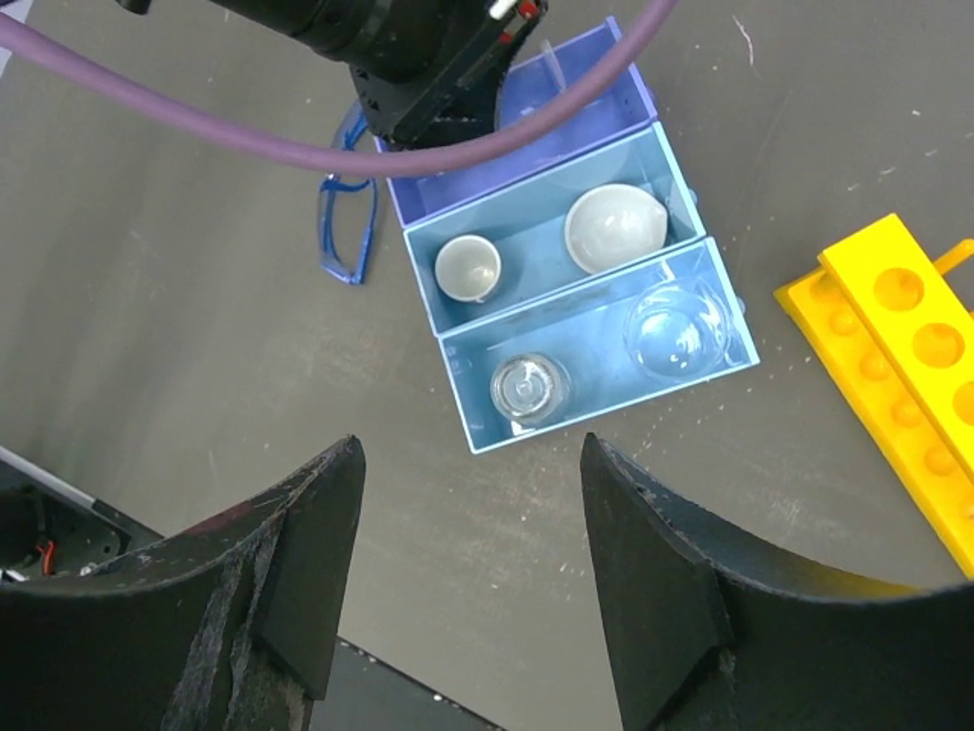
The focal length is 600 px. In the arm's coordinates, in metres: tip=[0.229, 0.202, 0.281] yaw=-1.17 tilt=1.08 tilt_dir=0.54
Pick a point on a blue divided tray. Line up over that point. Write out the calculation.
Blue divided tray: pixel (576, 326)
Where the gripper would land: (574, 471)
Offset right in the picture ~ 0.004 m
Offset up in the picture ~ 0.099 m
Picture right, in the arm's axes = (cos(yaw), sin(yaw)) = (cos(-1.17), sin(-1.17)) = (0.390, -0.921)
Picture up, in the arm's axes = (-sin(yaw), cos(yaw)) = (0.921, 0.390)
Move = offset right * picture right + offset up * picture up = 0.004 * (0.390, -0.921) + 0.099 * (0.921, 0.390) = (0.093, 0.035) m
Goal = tip + move = (0.229, 0.202) + (0.093, 0.035) = (0.322, 0.237) m
Length of the move = sqrt(0.093**2 + 0.035**2) = 0.099 m
Lined up before the move (within 0.02 m)? 0.099 >= 0.02, so no
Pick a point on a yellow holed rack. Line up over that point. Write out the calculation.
Yellow holed rack: pixel (888, 328)
Where the gripper would land: (574, 471)
Offset right in the picture ~ 0.163 m
Offset up in the picture ~ 0.067 m
Picture right, in the arm's axes = (cos(yaw), sin(yaw)) = (cos(-1.17), sin(-1.17)) = (0.390, -0.921)
Picture up, in the arm's axes = (-sin(yaw), cos(yaw)) = (0.921, 0.390)
Move = offset right * picture right + offset up * picture up = 0.163 * (0.390, -0.921) + 0.067 * (0.921, 0.390) = (0.125, -0.124) m
Goal = tip + move = (0.229, 0.202) + (0.125, -0.124) = (0.354, 0.078) m
Length of the move = sqrt(0.125**2 + (-0.124)**2) = 0.176 m
Lined up before the move (within 0.02 m)? 0.176 >= 0.02, so no
